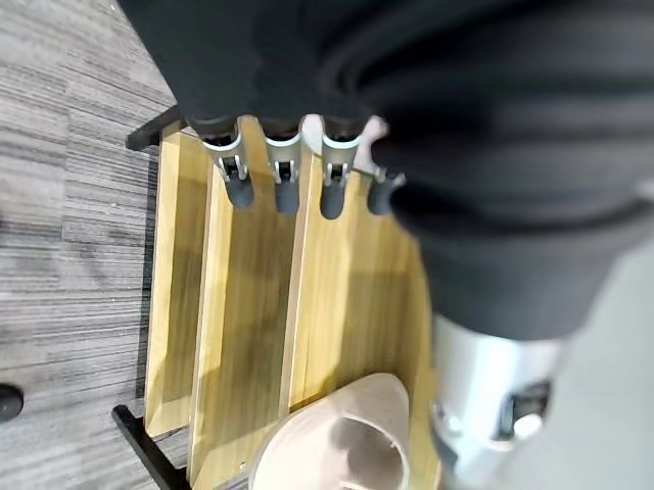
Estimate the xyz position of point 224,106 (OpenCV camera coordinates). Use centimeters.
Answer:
(-2.8, -3.9, 7.9)

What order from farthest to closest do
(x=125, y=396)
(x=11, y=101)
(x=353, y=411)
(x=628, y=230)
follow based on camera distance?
(x=125, y=396) → (x=11, y=101) → (x=353, y=411) → (x=628, y=230)

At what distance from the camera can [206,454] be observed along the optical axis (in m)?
0.460

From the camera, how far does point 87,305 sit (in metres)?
0.576

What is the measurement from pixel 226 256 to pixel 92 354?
1.218 ft

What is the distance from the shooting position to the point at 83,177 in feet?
1.803

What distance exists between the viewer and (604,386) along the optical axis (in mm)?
342

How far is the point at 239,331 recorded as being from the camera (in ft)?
1.568

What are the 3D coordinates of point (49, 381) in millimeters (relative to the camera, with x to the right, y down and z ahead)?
(-493, 201, 545)

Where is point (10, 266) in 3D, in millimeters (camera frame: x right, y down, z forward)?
(-509, 3, 492)

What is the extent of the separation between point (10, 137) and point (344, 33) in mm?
674

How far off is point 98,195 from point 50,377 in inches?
12.85

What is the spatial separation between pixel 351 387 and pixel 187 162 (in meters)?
0.476

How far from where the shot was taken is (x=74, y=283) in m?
0.557

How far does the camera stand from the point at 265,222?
0.488 m

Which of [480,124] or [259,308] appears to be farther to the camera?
[259,308]

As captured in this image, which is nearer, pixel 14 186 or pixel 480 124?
pixel 480 124

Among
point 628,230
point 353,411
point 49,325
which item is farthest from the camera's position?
point 49,325

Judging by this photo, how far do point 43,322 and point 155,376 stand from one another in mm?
202

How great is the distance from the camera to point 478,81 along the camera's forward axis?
4.0 centimetres

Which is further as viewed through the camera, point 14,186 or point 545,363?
point 14,186

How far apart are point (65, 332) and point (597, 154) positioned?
2.408 ft

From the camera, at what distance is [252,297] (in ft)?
1.597
